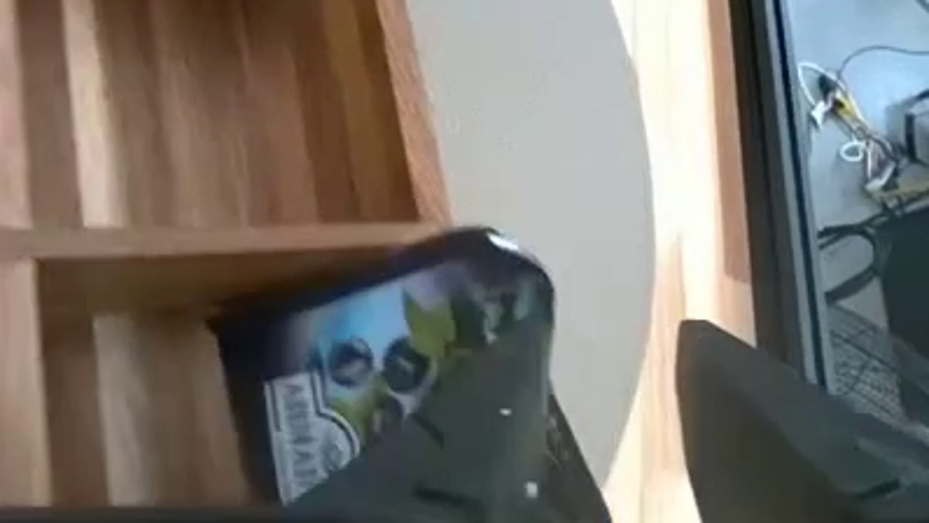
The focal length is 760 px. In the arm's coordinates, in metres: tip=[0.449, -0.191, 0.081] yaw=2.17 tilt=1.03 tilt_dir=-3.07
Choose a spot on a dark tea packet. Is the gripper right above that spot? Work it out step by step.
Dark tea packet: at (381, 370)
Spot straight below the gripper: (340, 441)
Gap right in the image ≈ -0.013 m (as if seen from straight overhead; perspective puts the point's pixel right of the landing spot)
Gap up in the image ≈ 0.005 m
Image right, in the arm's axes = (cos(yaw), sin(yaw)) = (cos(2.17), sin(2.17)) = (-0.564, 0.826)
Image up, in the arm's axes = (-sin(yaw), cos(yaw)) = (-0.826, -0.564)
Move = gap right · image right + gap up · image up = -0.013 · (-0.564, 0.826) + 0.005 · (-0.826, -0.564) = (0.003, -0.014) m
Goal = tip + move = (0.449, -0.191) + (0.003, -0.014) = (0.452, -0.205) m
Distance to move = √(0.003² + (-0.014)²) = 0.014 m
Lined up (within 0.02 m)? 0.014 < 0.02, so yes
